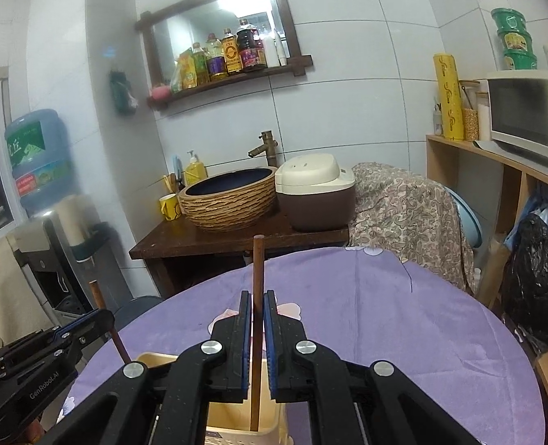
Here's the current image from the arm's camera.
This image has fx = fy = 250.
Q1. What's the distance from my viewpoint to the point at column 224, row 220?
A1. 80 cm

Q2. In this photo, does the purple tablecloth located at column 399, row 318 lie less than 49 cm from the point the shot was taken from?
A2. Yes

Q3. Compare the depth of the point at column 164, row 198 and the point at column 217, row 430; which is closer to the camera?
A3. The point at column 217, row 430

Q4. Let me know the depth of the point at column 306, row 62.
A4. 89 cm

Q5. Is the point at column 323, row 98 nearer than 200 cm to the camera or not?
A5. Yes

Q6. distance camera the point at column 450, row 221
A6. 66 cm

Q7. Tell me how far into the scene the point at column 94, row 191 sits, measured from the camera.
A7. 82 cm

